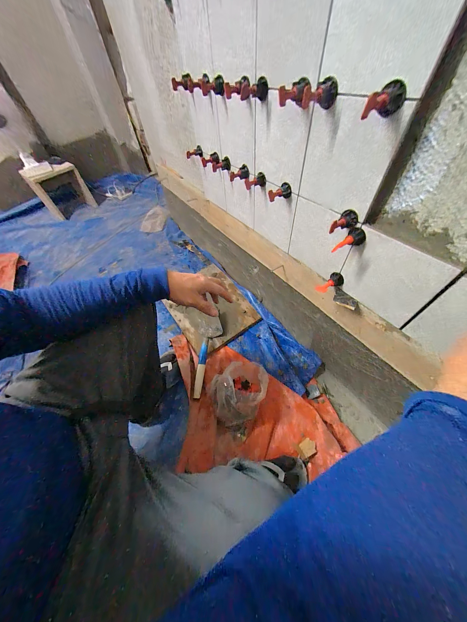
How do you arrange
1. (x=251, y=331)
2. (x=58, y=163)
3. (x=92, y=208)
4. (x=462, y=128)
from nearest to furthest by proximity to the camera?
(x=462, y=128), (x=251, y=331), (x=58, y=163), (x=92, y=208)

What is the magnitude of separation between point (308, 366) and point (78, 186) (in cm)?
209.1

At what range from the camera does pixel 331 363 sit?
70.3cm

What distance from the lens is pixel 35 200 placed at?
1568 millimetres

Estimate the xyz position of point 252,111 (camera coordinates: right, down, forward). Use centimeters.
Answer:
(4.4, -45.0, 45.8)

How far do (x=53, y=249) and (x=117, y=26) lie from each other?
135.4 cm

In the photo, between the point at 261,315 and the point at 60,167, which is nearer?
the point at 261,315

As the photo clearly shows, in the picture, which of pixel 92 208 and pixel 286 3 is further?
pixel 92 208

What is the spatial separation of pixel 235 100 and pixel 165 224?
1.080 m

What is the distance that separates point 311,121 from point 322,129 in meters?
0.023

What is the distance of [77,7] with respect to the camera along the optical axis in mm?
1249

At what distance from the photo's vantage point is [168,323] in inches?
36.60

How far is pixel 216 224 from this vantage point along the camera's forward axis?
81.4cm

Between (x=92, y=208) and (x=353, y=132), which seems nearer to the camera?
(x=353, y=132)

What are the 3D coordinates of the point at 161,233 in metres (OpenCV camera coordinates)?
(-0.494, -0.538, 1.401)

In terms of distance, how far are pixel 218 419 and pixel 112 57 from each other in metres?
2.320

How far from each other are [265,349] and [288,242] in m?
0.410

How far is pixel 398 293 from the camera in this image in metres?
0.363

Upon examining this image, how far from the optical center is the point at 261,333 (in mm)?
833

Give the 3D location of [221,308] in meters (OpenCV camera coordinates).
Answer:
(-0.054, -0.013, 0.924)

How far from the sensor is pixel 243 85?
1.274 ft

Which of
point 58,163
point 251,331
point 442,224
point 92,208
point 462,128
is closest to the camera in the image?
point 462,128

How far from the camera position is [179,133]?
0.764 m
